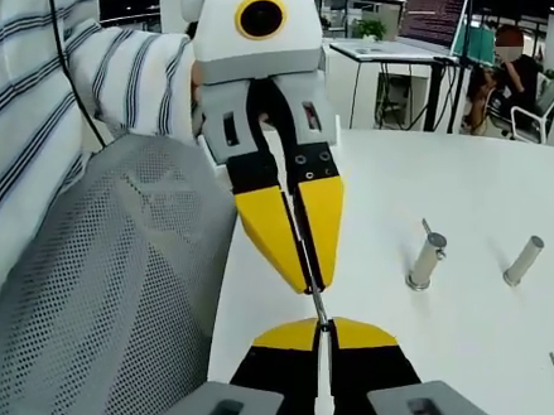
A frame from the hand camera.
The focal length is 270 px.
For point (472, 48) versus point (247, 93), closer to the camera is point (247, 93).
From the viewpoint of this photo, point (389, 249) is 28 centimetres away.
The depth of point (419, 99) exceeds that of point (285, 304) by 160 centimetres.
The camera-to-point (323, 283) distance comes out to 11 centimetres.
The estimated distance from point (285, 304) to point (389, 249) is 13 centimetres.
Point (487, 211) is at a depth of 30 centimetres.
